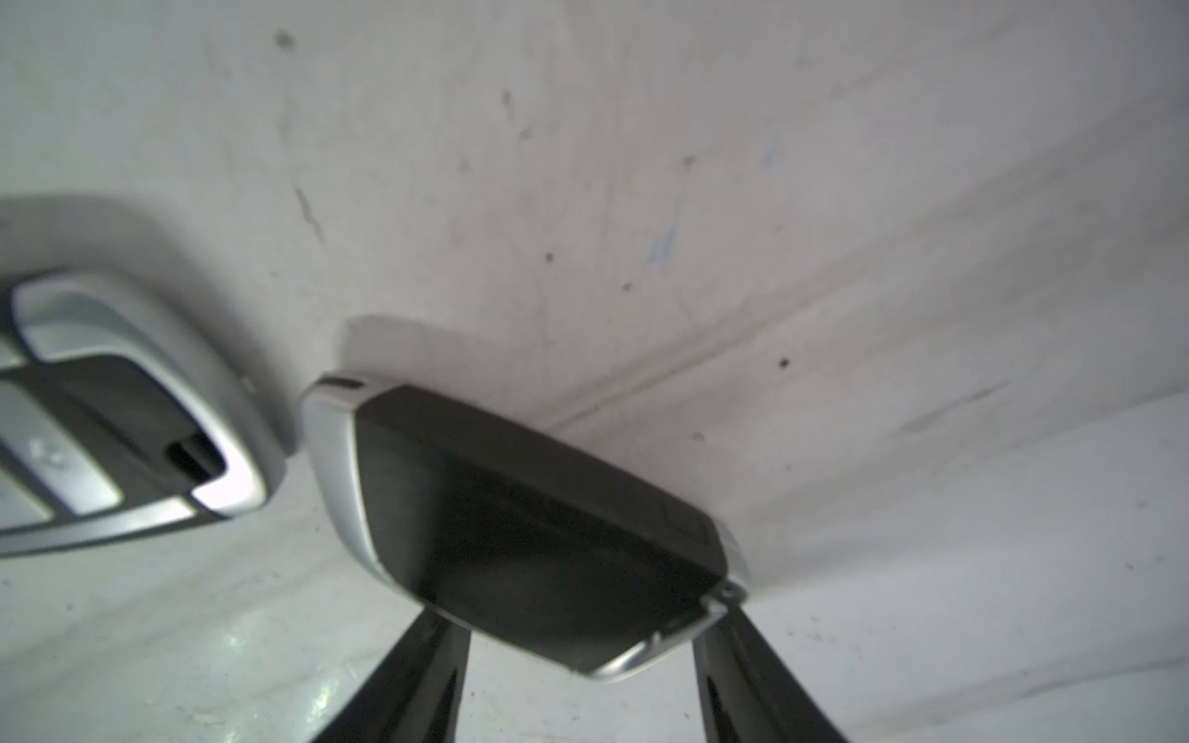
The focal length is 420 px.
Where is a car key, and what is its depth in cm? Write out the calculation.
Position in the image: (138, 439)
Edge pixels: (142, 289), (142, 535)
Apparent span = 535 - 289 = 246 px
Actual span ≈ 3.7 cm
Distance = focal length * actual span / apparent span = 420 * 3.7 / 246 = 6.3 cm
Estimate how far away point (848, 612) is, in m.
0.095
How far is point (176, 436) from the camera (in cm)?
6.0
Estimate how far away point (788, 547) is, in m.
0.085
